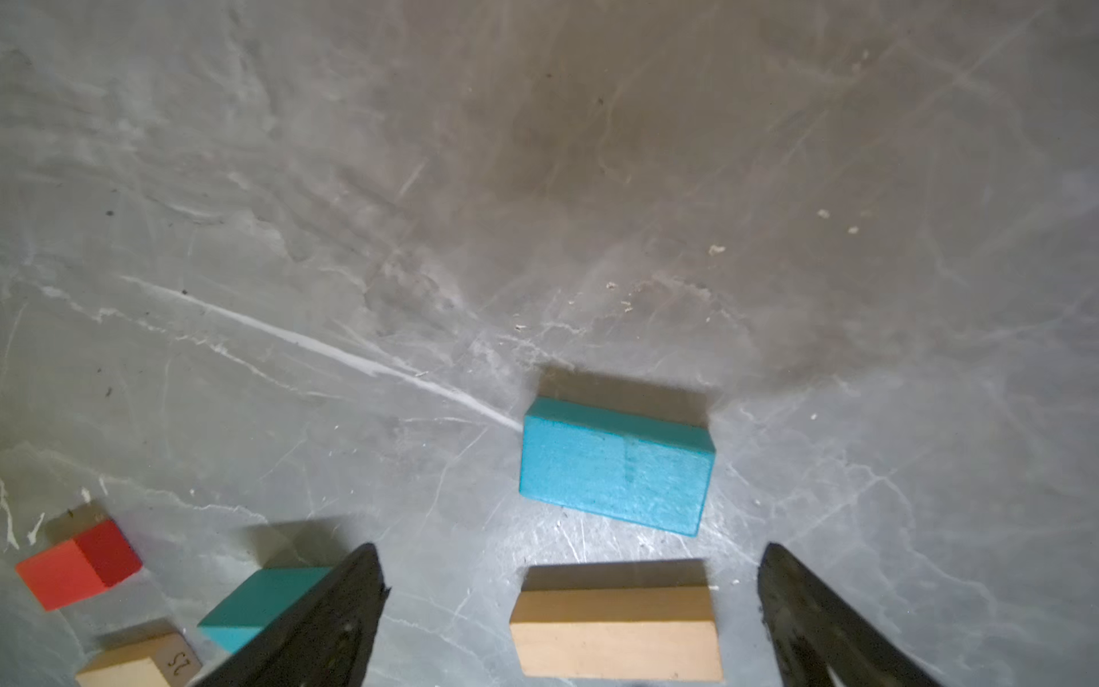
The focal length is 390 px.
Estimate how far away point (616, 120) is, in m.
0.114
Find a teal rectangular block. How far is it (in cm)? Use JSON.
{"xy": [608, 464], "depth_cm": 12.4}
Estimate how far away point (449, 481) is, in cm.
15.5
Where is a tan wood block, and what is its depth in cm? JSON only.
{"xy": [581, 633], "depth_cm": 14.2}
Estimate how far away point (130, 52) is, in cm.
14.2
